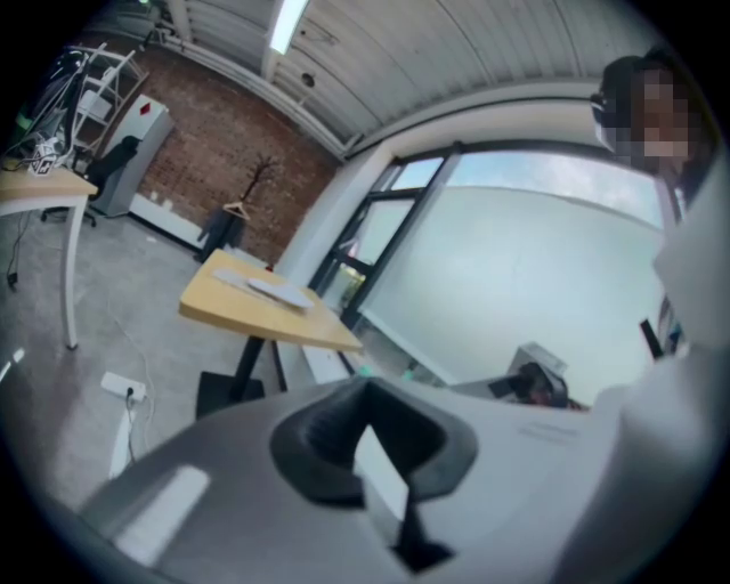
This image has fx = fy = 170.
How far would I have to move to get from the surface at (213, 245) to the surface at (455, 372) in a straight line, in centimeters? 303.1 cm or so.
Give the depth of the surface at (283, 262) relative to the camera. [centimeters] It's roughly 240.3 cm from the lens.
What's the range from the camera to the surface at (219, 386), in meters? Approximately 0.744 m.
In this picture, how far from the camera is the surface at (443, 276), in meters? Approximately 1.033 m.
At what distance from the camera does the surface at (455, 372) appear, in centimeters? Depth: 77.8 cm.
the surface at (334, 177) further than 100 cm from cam yep
